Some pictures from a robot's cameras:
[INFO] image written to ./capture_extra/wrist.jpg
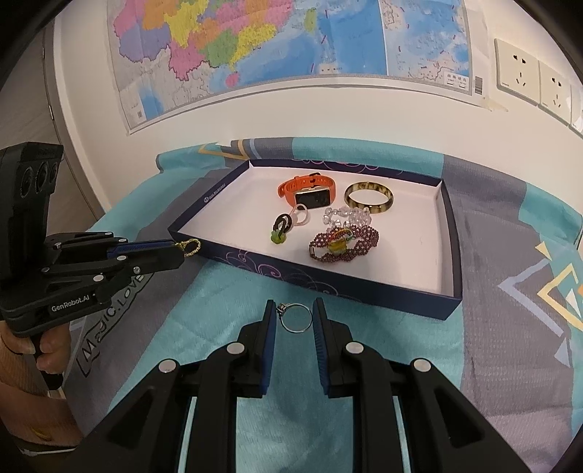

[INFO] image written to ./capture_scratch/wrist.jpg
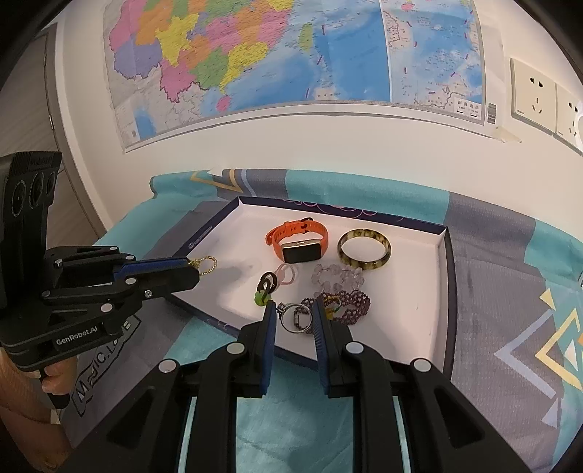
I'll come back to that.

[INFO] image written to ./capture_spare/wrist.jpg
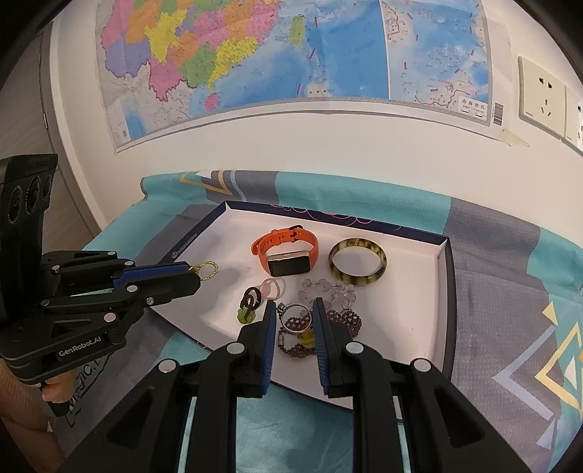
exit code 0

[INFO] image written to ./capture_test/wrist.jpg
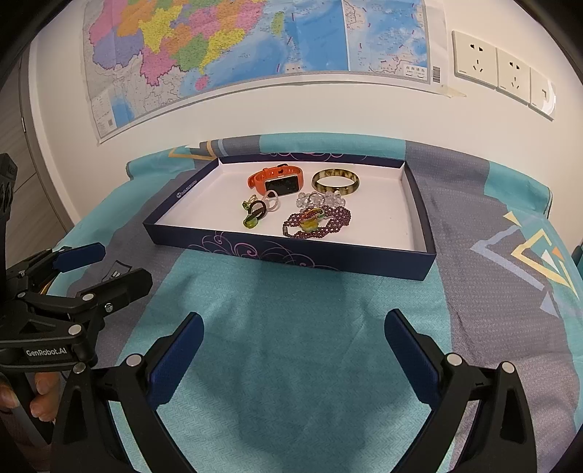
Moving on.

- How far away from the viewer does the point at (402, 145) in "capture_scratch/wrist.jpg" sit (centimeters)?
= 25
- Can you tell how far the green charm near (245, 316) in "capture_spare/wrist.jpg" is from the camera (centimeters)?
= 19
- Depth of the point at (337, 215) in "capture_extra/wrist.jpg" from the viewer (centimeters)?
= 25
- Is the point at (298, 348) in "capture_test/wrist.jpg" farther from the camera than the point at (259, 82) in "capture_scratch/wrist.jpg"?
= no
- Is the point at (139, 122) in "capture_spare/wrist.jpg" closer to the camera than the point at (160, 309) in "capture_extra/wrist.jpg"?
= no
